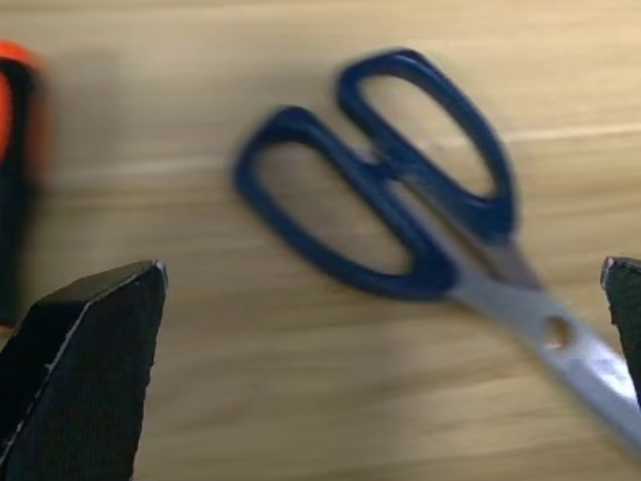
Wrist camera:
The real-world distance between point [240, 147] and point [574, 377] is approximately 4.9 in.
Comparing how far point [530, 233] and point [265, 353] are from the camera, the nearer is point [265, 353].
Relative to the camera, point [240, 147] sits at a depth of 8.2 in.
Out of point [622, 145] and point [310, 312], the one further from the camera is point [622, 145].
Measured from the camera, point [574, 377] is 7.4 in away.
